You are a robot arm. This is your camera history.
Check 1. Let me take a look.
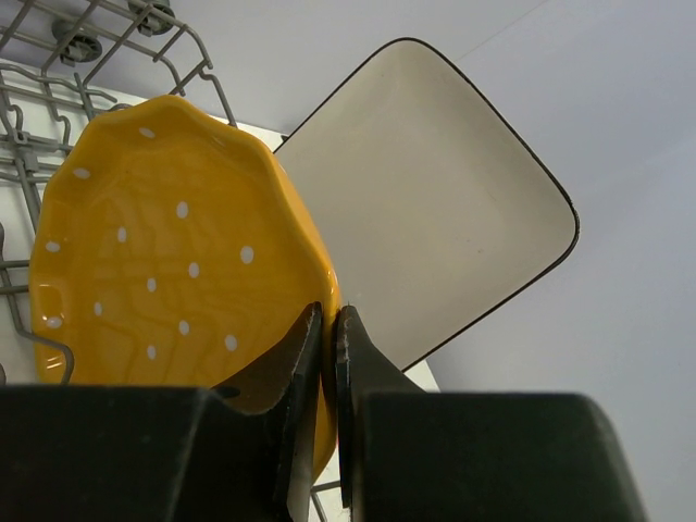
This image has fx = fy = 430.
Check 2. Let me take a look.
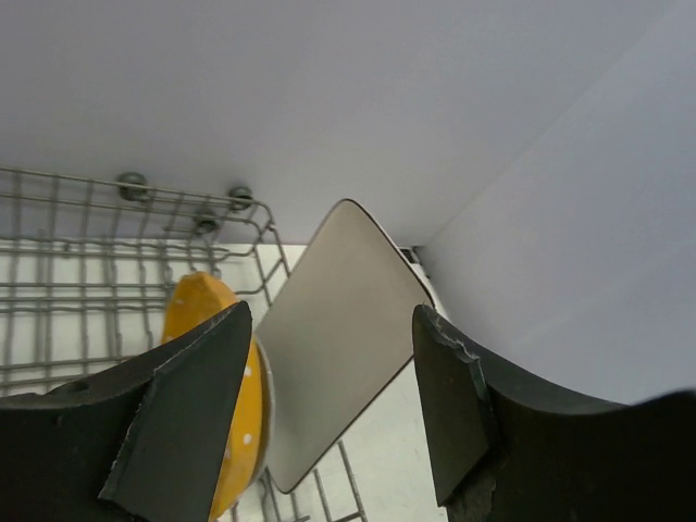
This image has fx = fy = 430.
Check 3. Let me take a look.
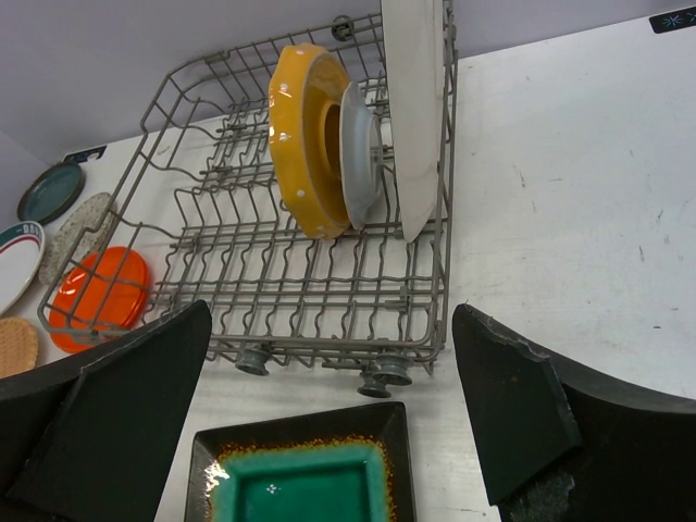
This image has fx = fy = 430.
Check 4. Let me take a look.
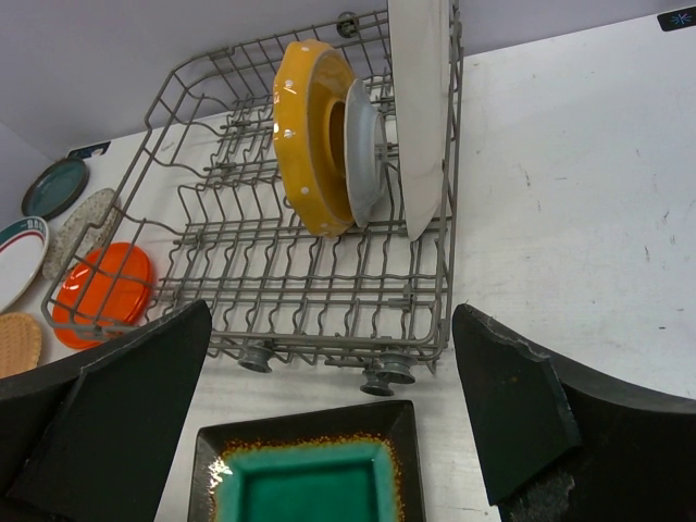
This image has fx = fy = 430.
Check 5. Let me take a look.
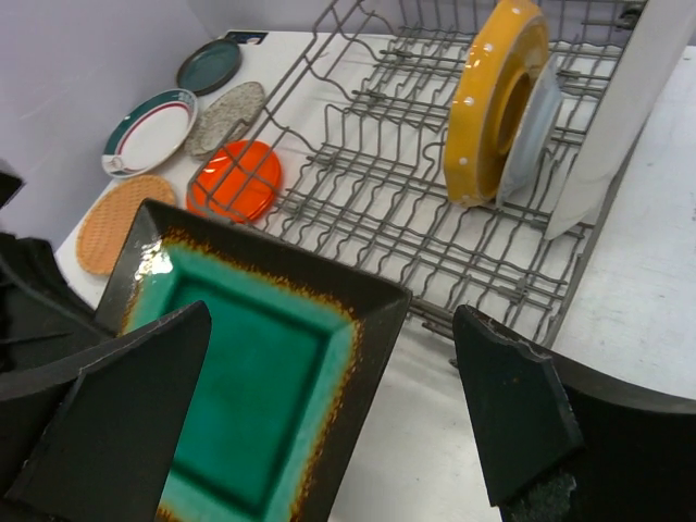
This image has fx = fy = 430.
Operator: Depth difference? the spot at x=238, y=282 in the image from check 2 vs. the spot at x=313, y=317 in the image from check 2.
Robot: 16.3 centimetres
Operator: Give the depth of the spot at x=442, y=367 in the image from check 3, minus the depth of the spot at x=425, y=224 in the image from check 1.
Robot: 14.8 centimetres
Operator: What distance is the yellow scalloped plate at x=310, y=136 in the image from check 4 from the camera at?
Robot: 35.6 centimetres
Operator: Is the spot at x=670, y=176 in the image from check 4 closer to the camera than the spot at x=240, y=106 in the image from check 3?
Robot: yes
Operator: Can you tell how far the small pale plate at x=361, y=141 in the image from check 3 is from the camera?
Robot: 39.3 centimetres
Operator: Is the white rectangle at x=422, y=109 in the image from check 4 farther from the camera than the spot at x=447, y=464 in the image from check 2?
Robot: yes
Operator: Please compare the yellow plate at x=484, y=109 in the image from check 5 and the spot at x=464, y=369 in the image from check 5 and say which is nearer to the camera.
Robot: the spot at x=464, y=369 in the image from check 5
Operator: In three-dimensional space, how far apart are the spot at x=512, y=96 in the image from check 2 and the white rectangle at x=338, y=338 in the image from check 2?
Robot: 40.5 centimetres
